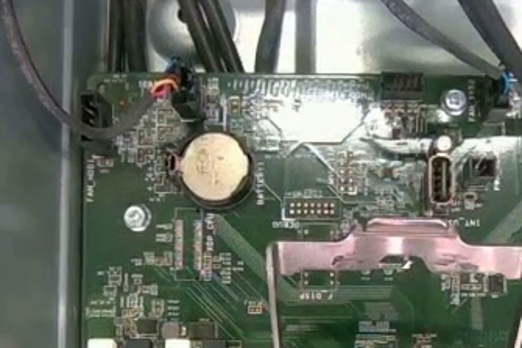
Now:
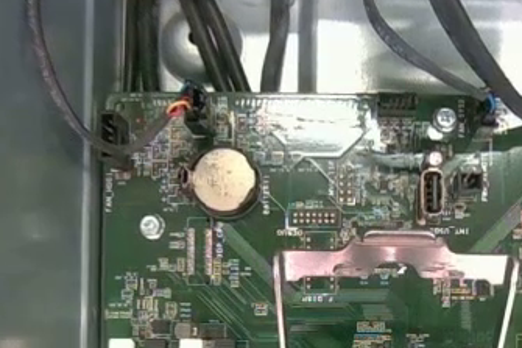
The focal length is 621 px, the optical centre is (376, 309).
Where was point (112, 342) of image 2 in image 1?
[92, 343]
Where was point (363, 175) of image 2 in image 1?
[366, 162]
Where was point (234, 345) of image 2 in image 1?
[225, 346]
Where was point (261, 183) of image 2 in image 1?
[254, 170]
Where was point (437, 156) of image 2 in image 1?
[445, 141]
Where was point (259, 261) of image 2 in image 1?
[252, 255]
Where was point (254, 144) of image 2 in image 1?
[248, 128]
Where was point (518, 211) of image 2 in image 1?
out of view
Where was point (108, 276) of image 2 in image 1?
[89, 272]
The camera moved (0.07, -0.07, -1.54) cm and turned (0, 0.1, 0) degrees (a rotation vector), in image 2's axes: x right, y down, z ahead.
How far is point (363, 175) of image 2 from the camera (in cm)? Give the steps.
Match in image 1: (366, 162)
Lens distortion: small
With the camera's turn undone = (366, 162) rotated by (0, -0.1, 0) degrees = (365, 162)
Shift in y = 162 − 175 = -13 px
Pixels from centre = 162 − 309 = -147 px
Depth = (focal length × move down − pixels from centre × move ahead) / shift = (621 × (-0.07) − (-147) × (-1.54)) / (-13) = (-43.47 − 226.38) / (-13) = -269.85 / (-13) = 20.8 cm
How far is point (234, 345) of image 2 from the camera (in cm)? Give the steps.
Match in image 1: (225, 346)
Lens distortion: small
With the camera's turn undone = (225, 346) rotated by (0, -0.1, 0) degrees = (224, 346)
Shift in x = 224 − 234 = -10 px
Pixels from centre = 224 − 376 = -152 px
Depth = (focal length × move right − pixels from centre × move ahead) / shift = (621 × 0.07 − (-152) × (-1.54)) / (-10) = (43.47 − 234.08) / (-10) = -190.61 / (-10) = 19.1 cm
